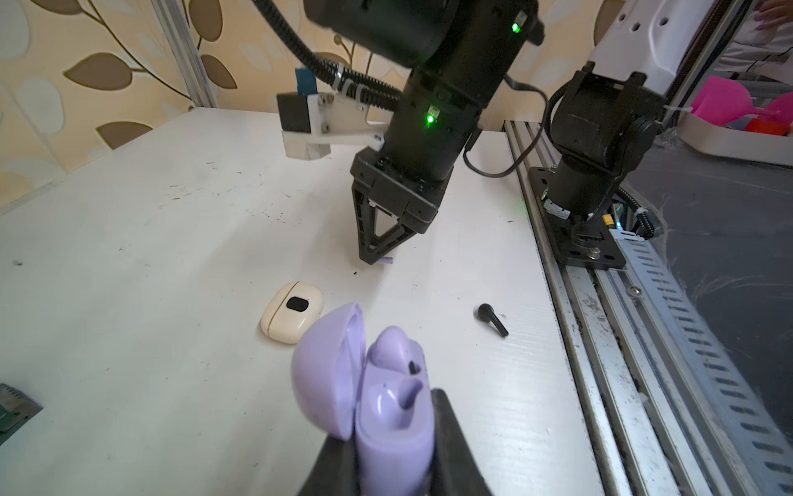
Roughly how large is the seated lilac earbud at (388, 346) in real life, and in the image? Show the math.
Actual size ~ 1.2 cm
Endpoints: (373, 343), (410, 352)
Size in the image = sqrt((410 - 373)**2 + (352 - 343)**2) = 38 px
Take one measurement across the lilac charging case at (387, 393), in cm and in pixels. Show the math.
Actual size ~ 3.3 cm
Endpoints: (331, 435), (425, 366)
Size in the image = sqrt((425 - 331)**2 + (435 - 366)**2) = 117 px
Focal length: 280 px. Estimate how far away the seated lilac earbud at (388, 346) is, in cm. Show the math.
Depth = focal length * actual size / size in the image = 280 * 1.2 / 38 = 8.8 cm
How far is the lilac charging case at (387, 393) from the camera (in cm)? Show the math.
Depth = focal length * actual size / size in the image = 280 * 3.3 / 117 = 7.9 cm
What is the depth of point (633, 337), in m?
0.241
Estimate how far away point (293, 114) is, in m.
0.229
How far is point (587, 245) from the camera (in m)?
0.306
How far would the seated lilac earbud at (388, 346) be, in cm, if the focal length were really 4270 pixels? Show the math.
Depth = focal length * actual size / size in the image = 4270 * 1.2 / 38 = 134.8 cm
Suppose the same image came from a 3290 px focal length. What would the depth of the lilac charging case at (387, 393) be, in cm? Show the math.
Depth = focal length * actual size / size in the image = 3290 * 3.3 / 117 = 92.8 cm
